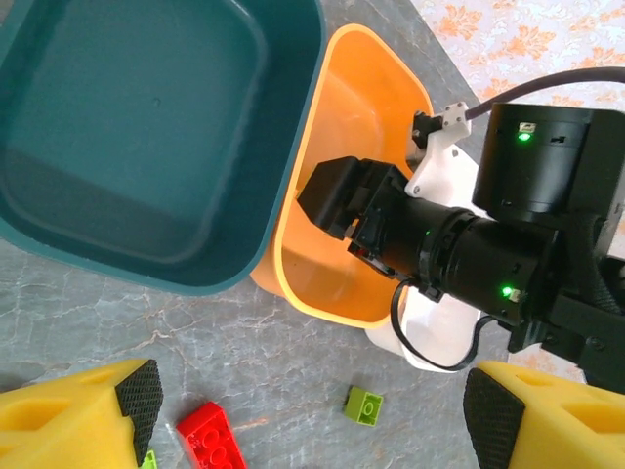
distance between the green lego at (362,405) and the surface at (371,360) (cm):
6
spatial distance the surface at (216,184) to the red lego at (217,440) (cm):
19
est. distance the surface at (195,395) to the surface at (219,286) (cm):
12
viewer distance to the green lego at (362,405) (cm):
39
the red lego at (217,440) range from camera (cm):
28
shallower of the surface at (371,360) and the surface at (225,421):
surface at (225,421)
